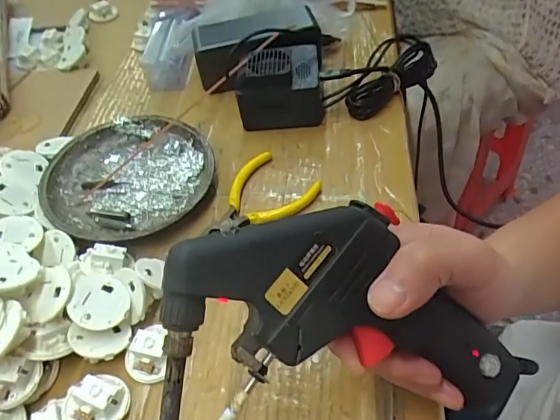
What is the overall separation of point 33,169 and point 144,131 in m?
0.10

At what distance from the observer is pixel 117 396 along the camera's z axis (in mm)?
274

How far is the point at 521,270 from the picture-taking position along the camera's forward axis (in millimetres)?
266

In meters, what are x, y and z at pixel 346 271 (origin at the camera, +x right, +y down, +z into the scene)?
(0.032, 0.029, 0.215)

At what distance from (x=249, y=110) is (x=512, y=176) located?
1085 mm

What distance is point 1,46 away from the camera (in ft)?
1.72

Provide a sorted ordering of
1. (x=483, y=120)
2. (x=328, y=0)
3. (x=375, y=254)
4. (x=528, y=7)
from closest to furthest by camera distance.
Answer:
1. (x=375, y=254)
2. (x=328, y=0)
3. (x=528, y=7)
4. (x=483, y=120)

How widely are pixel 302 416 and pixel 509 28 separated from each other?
710mm

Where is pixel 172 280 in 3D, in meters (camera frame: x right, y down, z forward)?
(-0.046, 0.030, 0.192)

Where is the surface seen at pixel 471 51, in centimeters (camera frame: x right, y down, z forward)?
(31.6, -26.2, 74.2)

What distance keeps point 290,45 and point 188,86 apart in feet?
0.39

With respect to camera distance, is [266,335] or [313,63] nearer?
[266,335]

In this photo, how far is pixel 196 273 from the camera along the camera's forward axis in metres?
0.19

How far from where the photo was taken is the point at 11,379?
27.1 cm

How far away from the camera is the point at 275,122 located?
434 mm

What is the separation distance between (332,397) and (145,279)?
146 mm

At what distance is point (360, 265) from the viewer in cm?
21.8

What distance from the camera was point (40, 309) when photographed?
11.39 inches

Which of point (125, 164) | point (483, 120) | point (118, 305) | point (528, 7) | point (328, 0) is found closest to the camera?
point (118, 305)

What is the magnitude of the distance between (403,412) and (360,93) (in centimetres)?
28.3

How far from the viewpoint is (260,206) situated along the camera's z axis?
1.264ft

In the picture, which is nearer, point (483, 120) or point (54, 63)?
point (54, 63)

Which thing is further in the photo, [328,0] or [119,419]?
[328,0]
